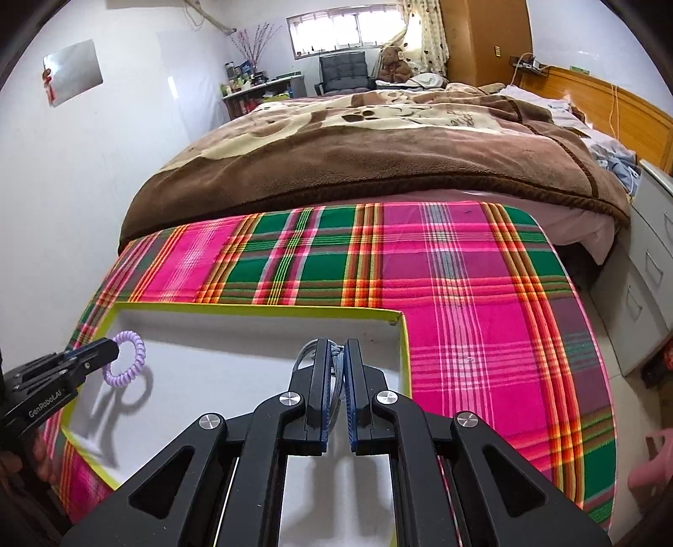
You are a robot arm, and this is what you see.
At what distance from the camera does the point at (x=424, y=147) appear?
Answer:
approx. 21.5 in
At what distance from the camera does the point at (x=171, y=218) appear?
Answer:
approx. 24.1 in
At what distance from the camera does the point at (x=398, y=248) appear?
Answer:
approx. 8.9 in
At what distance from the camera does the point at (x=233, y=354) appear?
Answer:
approx. 6.9 in
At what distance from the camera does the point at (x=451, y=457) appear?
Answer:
approx. 2.2 in
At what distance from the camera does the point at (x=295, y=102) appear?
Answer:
approx. 52.1 in
